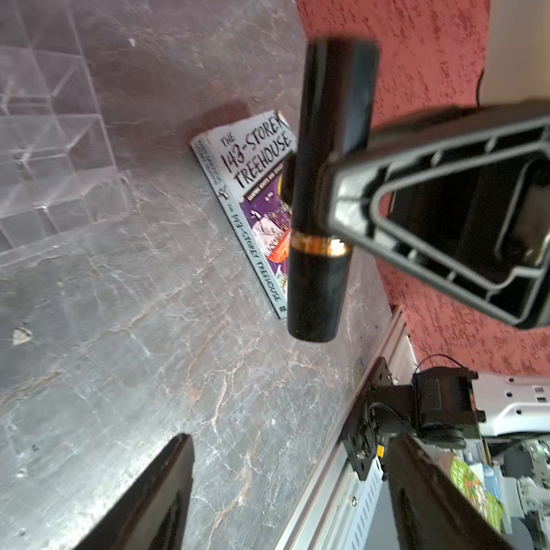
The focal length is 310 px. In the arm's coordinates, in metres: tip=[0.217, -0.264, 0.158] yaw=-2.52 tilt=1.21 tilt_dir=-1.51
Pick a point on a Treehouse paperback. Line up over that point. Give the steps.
Treehouse paperback: at (255, 190)
Going straight down, the gripper lands at: (78, 441)
Error right in the picture: about 0.098 m
Error up in the picture: about 0.216 m
Picture right, in the arm's axes = (cos(yaw), sin(yaw)) = (cos(-2.52), sin(-2.52)) = (-0.813, -0.582)
Picture up, in the arm's axes = (-sin(yaw), cos(yaw)) = (0.582, -0.813)
Move = error right * picture right + error up * picture up = 0.098 * (-0.813, -0.582) + 0.216 * (0.582, -0.813) = (0.046, -0.233) m
New position = tip + move = (0.217, -0.264) + (0.046, -0.233) = (0.263, -0.497) m
Length of the move = sqrt(0.046^2 + (-0.233)^2) = 0.237 m
Already lined up (within 0.02 m)? 0.237 >= 0.02, so no
